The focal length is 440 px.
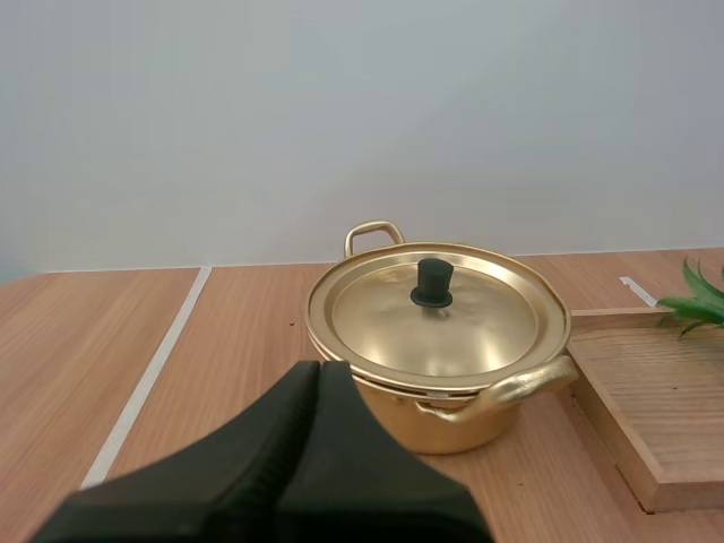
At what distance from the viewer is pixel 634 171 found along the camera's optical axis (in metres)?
0.464

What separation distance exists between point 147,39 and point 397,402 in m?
0.370

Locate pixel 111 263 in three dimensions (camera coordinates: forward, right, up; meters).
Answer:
(0.486, -0.284, 0.003)

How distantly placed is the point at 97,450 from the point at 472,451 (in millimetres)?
238

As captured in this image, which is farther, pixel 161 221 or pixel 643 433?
pixel 161 221

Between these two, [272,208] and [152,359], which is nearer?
[152,359]

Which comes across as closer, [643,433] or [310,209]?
[643,433]

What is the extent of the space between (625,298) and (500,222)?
5.65 inches

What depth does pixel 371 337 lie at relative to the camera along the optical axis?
0.872 ft

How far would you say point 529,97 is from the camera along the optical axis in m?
0.422

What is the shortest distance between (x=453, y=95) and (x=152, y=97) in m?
0.281

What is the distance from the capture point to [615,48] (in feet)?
1.321

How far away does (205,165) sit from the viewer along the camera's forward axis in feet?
1.440

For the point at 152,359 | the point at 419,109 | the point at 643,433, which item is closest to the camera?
the point at 643,433

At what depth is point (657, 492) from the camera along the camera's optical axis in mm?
230

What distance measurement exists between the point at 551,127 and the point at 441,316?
0.893 feet

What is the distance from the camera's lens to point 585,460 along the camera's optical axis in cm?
26.7

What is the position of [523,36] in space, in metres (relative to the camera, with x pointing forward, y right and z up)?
(0.395, 0.140, 0.206)

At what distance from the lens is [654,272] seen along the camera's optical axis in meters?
0.467

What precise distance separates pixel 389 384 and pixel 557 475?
123 millimetres

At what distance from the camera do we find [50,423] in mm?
299

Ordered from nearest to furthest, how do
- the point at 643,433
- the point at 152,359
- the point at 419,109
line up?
the point at 643,433, the point at 152,359, the point at 419,109

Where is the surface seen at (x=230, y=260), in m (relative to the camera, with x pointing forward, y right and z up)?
(0.492, -0.153, 0.005)
